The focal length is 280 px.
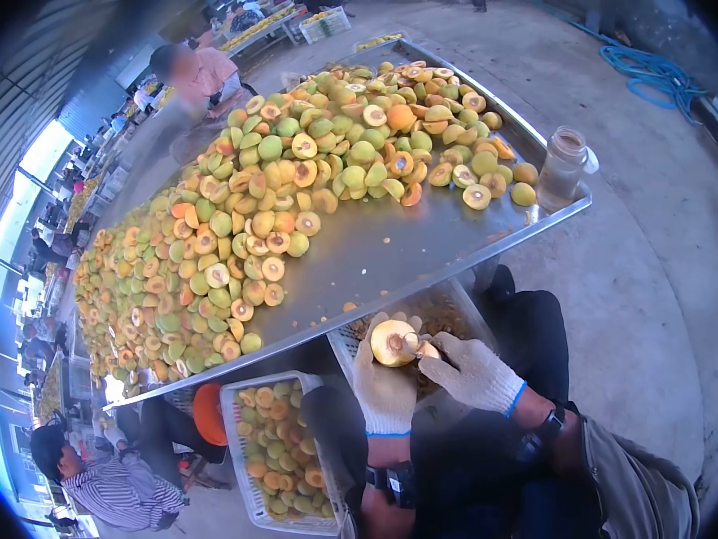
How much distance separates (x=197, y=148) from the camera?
55.93 inches

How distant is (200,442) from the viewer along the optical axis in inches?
38.46

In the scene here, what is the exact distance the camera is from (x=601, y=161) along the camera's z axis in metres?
0.919

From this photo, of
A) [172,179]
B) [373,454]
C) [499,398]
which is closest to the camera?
[499,398]

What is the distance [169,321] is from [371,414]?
2.052 ft

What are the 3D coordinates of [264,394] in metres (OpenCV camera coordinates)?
(-0.302, 0.392, 0.772)

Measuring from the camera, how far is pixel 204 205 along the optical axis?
0.629m

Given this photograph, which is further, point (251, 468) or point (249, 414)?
point (249, 414)

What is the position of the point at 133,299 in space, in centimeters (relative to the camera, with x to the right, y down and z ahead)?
(-75.4, 9.1, 68.9)

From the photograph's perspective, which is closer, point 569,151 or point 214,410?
point 569,151

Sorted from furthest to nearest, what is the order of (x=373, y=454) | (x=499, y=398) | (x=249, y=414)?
(x=249, y=414)
(x=373, y=454)
(x=499, y=398)

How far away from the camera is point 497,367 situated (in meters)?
0.303

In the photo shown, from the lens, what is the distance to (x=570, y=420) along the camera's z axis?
0.251 metres

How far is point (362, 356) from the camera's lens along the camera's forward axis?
36.4 centimetres

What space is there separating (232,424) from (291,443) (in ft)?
0.764

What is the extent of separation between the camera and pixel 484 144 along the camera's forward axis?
58.2 centimetres

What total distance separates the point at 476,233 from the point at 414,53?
0.921 m

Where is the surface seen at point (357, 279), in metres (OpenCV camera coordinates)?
(-0.003, 0.023, 0.618)

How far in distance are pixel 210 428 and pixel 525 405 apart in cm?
107.1

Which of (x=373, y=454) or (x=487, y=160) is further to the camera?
(x=487, y=160)

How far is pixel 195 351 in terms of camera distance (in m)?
0.658

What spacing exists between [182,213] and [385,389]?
2.175 feet

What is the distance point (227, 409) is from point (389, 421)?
72.2 centimetres
